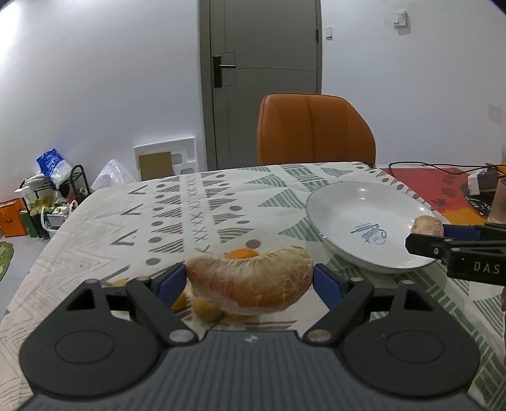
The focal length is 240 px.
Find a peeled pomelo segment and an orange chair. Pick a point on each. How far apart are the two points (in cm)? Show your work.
Peeled pomelo segment: pixel (250, 281), depth: about 13.1 cm
Orange chair: pixel (313, 130), depth: about 78.2 cm
Offset in the image plane: about 39.7 cm
Depth offset = 78.2 - 13.1 = 65.1 cm
Straight-line distance = sqrt(offset in the image plane^2 + depth offset^2) = sqrt(39.7^2 + 65.1^2) = 76.3 cm
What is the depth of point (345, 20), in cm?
102.9
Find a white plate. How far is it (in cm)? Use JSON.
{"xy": [354, 202], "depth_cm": 34.8}
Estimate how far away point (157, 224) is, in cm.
33.2
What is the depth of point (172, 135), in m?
1.53
